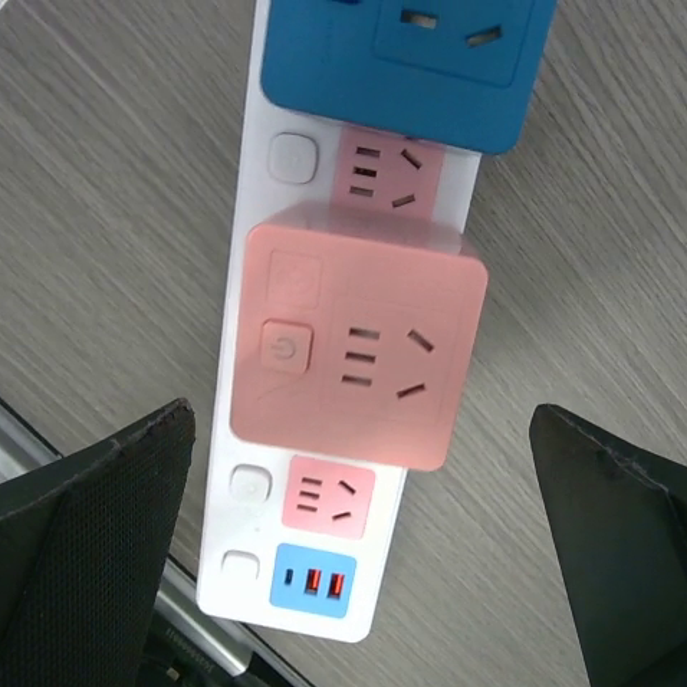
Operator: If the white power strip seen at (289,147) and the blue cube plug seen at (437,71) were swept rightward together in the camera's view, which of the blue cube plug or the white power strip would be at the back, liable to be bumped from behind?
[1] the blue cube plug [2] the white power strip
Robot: [2] the white power strip
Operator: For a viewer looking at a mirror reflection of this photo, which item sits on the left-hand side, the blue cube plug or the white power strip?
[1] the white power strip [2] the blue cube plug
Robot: [2] the blue cube plug
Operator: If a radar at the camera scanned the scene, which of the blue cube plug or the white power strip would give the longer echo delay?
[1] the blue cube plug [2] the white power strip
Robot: [2] the white power strip
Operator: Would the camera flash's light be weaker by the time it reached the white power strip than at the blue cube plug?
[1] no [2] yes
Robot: [2] yes
